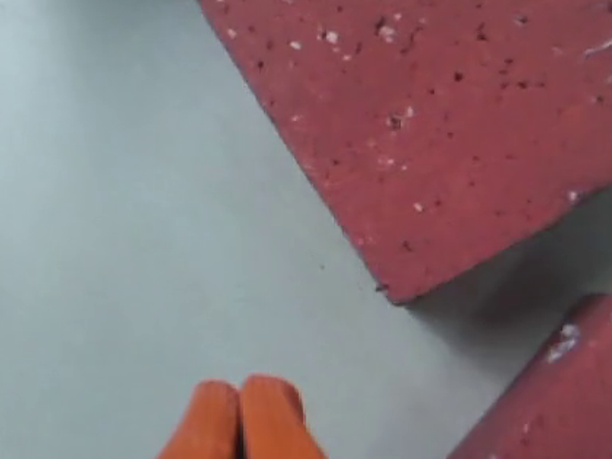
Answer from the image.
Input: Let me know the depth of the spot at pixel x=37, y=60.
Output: ~217 mm
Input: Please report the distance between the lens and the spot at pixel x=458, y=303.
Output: ~192 mm
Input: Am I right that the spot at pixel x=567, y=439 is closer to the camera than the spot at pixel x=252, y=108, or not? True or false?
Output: True
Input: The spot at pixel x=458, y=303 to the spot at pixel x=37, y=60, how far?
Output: ~144 mm
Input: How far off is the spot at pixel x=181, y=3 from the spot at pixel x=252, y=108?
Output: ~39 mm
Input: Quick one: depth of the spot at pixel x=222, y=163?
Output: ~206 mm
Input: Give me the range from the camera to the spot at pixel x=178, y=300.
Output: ~203 mm
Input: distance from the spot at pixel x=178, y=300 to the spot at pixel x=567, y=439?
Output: ~107 mm
